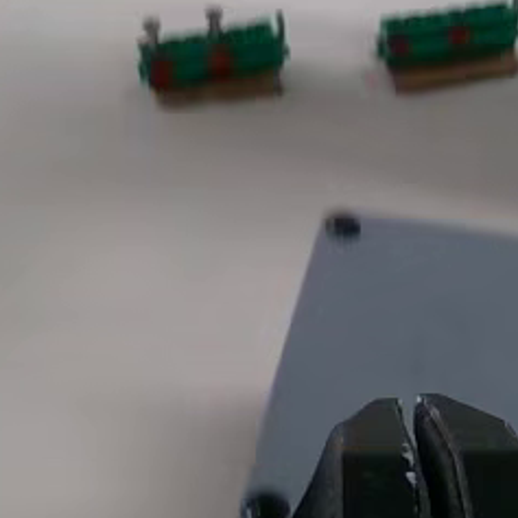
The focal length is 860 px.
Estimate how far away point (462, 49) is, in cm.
28.8
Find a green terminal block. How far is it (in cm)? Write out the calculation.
Position in the image: (464, 42)
Opposite edges: (446, 9), (458, 82)
Size in the image = √((458 - 446)² + (82 - 9)²) = 74 px
Actual size ≈ 2.4 cm
Depth = focal length × actual size / size in the image = 860 × 2.4 / 74 = 27.9 cm
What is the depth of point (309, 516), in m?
0.072
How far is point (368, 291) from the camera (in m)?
0.154
